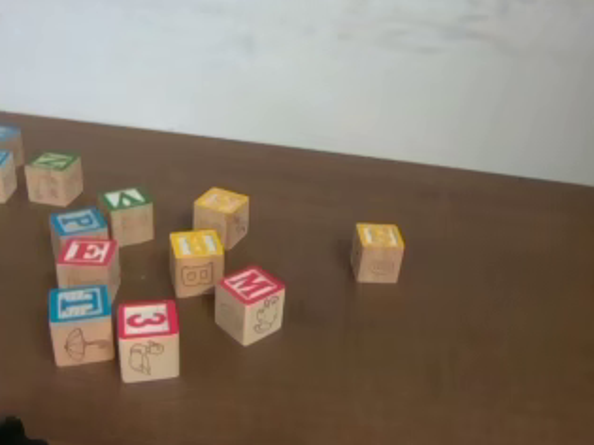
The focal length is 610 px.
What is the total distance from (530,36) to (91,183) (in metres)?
0.411

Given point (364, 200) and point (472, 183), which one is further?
point (472, 183)

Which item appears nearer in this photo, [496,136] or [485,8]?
[485,8]

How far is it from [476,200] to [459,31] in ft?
0.514

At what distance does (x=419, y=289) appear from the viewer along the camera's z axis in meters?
0.431

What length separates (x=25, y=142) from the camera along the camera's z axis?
22.60 inches

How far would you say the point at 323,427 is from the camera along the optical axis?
0.315 m

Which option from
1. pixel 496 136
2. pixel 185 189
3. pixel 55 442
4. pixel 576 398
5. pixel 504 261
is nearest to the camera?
pixel 55 442

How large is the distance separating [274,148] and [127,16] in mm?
182

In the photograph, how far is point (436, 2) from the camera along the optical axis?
54.4 centimetres

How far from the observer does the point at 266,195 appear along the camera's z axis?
1.748 ft

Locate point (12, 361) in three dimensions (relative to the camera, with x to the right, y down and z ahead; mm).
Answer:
(-153, 75, 338)

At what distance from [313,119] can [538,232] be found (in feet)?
0.787

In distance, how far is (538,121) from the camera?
0.592 m

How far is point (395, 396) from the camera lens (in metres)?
0.338

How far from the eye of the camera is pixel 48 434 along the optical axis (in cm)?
29.8

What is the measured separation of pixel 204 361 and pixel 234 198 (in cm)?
14.1

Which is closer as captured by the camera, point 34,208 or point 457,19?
point 34,208

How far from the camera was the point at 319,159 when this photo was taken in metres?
0.608

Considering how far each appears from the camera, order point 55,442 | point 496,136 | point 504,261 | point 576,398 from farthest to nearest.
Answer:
point 496,136, point 504,261, point 576,398, point 55,442

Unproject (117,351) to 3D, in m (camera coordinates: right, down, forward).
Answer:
(-0.099, 0.072, 0.346)

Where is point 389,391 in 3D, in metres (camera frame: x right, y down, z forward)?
(0.052, 0.095, 0.341)

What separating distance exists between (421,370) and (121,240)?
225 millimetres
